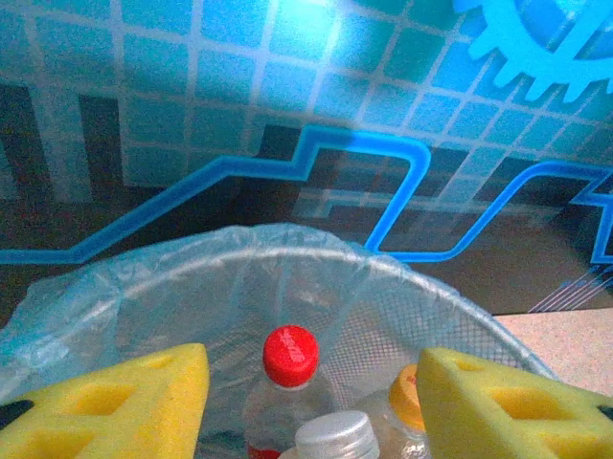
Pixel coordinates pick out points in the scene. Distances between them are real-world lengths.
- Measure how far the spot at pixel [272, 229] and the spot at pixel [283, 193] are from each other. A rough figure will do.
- 12 centimeters.
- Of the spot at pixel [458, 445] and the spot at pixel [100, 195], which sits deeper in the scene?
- The spot at pixel [100, 195].
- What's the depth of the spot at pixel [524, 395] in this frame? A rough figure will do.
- 7 centimeters.
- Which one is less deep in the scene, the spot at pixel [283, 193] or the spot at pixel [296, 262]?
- The spot at pixel [296, 262].
